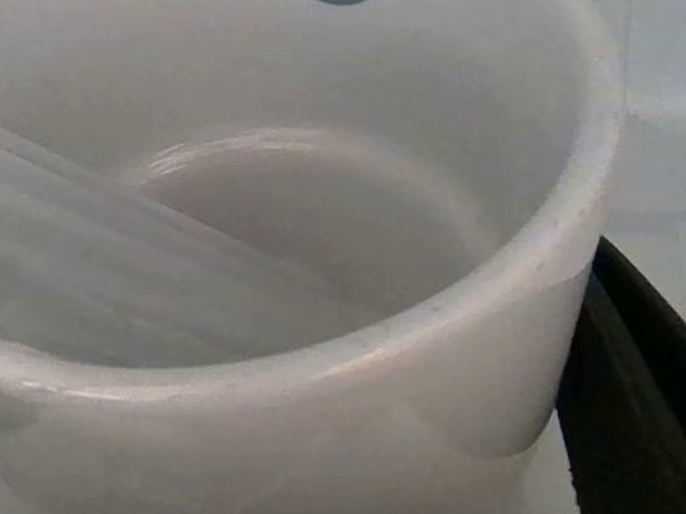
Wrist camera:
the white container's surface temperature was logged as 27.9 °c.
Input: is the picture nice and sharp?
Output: no, it's fairly soft and grainy, with dull lighting.
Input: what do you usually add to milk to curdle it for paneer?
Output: lemon juice or vinegar
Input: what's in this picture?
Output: it's a close-up looking down into a whitish, round container with a pale, see-through looking piece slanting into it and something black off to the right.
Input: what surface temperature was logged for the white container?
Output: 27.9 °c
Input: Compute the depth of the spot at (349, 133) in camera coordinates. Use cm. Leave out the unit.
Output: 13.3
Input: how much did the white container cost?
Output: can't tell from the photo
